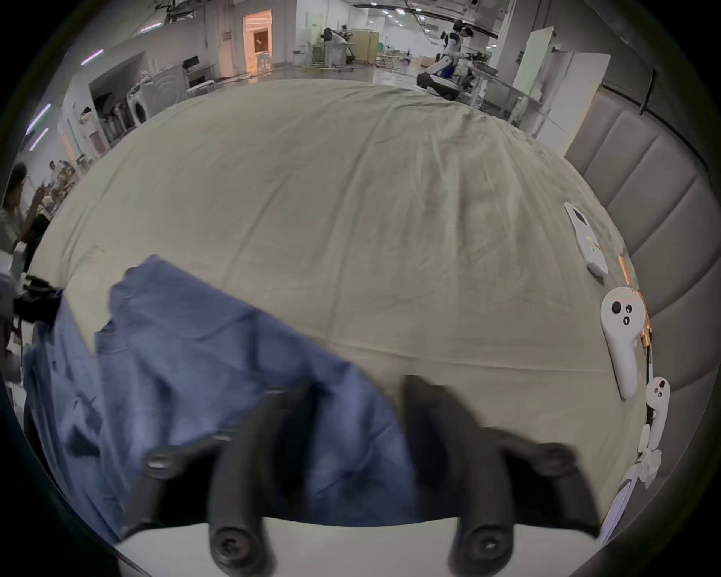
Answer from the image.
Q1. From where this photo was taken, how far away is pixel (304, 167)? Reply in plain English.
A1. The distance between the lens and pixel (304, 167) is 17.1 cm.

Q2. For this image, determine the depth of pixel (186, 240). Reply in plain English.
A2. From the viewpoint of this photo, pixel (186, 240) is 12.6 cm away.

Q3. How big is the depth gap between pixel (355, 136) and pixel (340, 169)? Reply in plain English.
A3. Seen from the camera, pixel (355, 136) lies further off than pixel (340, 169) by about 3.6 cm.

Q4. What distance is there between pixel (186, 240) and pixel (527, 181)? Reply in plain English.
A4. Pixel (186, 240) and pixel (527, 181) are 40.9 cm apart.

